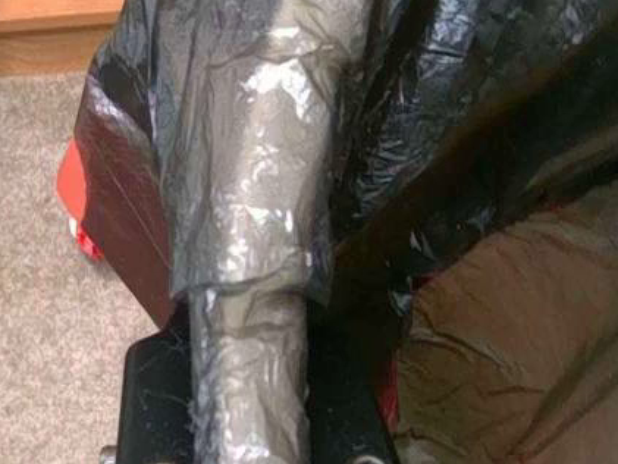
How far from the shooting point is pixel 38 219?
0.680m

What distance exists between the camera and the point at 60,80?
0.798 metres

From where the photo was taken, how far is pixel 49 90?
31.00 inches

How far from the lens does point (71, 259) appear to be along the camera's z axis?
65.4 centimetres

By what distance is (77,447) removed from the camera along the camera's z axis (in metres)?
0.552
